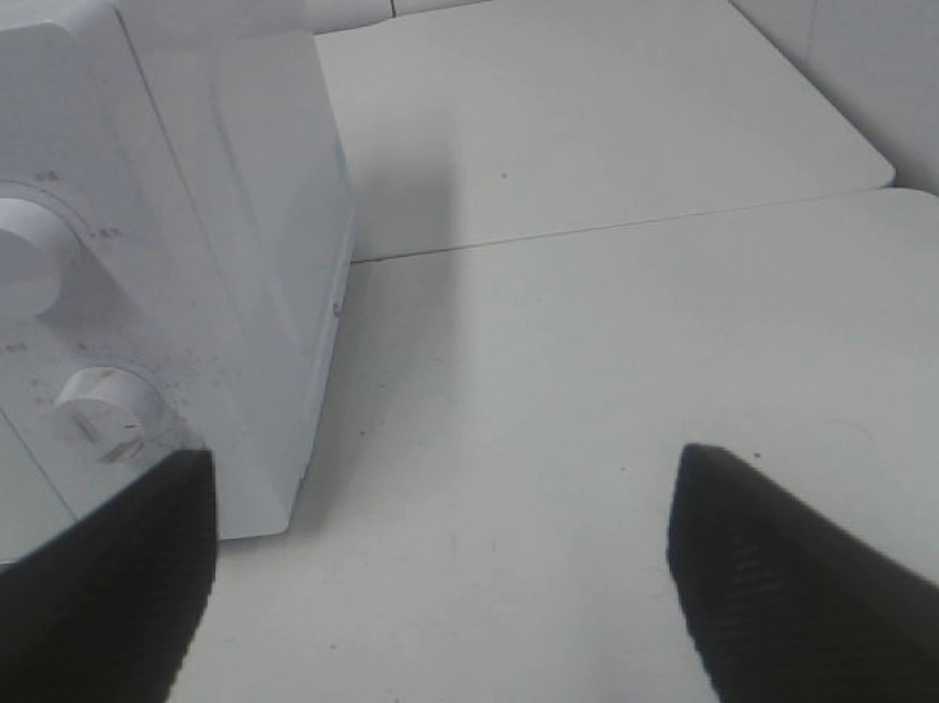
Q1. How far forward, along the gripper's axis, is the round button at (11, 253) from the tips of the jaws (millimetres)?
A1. roughly 139 mm

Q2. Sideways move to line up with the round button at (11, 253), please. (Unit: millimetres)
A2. left: 134 mm

